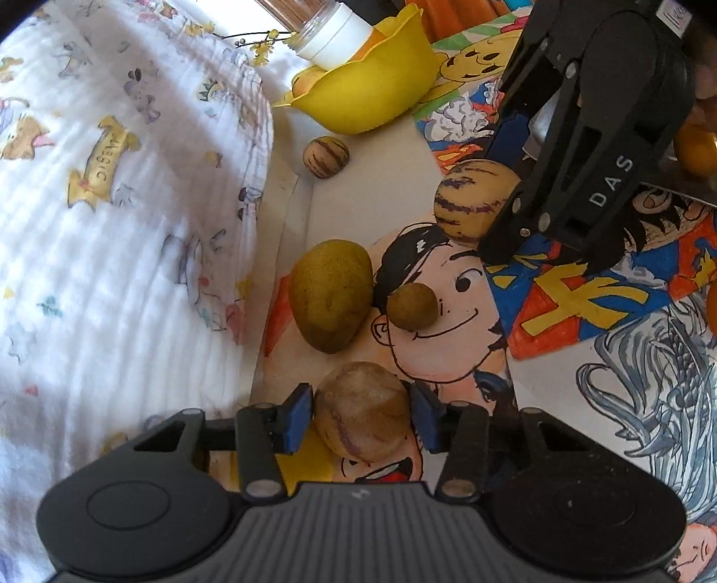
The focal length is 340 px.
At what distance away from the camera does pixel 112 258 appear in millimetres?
102

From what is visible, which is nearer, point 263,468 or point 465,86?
point 263,468

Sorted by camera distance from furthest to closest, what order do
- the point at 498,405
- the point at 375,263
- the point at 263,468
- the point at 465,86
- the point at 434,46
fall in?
the point at 434,46 > the point at 465,86 > the point at 375,263 > the point at 498,405 > the point at 263,468

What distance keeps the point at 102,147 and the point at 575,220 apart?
19.9 centimetres

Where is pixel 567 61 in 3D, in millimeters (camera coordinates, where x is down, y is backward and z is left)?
(-96, -81, -79)

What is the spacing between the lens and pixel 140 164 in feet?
0.415

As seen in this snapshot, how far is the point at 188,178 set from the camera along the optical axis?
193 mm

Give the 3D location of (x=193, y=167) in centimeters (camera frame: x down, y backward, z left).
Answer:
(-10.4, -20.1, 12.1)

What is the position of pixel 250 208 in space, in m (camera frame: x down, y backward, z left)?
(-0.075, -0.227, 0.082)

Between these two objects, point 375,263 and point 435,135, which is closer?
point 375,263

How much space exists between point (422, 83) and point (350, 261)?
10.07 inches

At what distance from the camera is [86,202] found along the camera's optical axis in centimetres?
9.4

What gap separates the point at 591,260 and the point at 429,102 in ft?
0.939

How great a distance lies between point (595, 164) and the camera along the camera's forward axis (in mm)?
69

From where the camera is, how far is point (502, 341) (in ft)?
0.497

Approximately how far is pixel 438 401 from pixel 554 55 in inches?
6.04

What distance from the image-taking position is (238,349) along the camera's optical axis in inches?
6.90

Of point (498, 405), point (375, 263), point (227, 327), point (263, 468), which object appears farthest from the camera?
point (375, 263)

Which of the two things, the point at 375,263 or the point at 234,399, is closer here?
the point at 234,399

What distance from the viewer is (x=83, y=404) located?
76 mm

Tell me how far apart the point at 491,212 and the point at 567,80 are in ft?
0.254

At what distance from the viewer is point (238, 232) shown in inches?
8.36

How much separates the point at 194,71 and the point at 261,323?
0.238m
